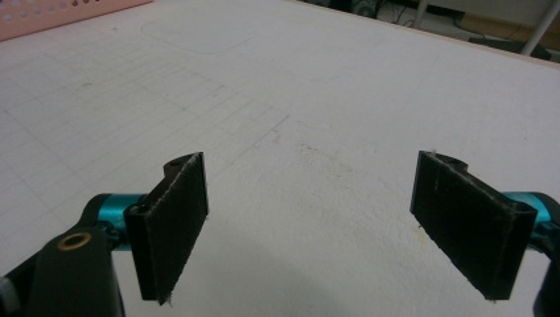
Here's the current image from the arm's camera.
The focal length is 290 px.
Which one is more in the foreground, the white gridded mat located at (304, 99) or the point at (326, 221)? The point at (326, 221) sits closer.
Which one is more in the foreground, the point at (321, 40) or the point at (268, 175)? The point at (268, 175) sits closer.
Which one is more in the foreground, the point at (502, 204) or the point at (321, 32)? The point at (502, 204) sits closer.
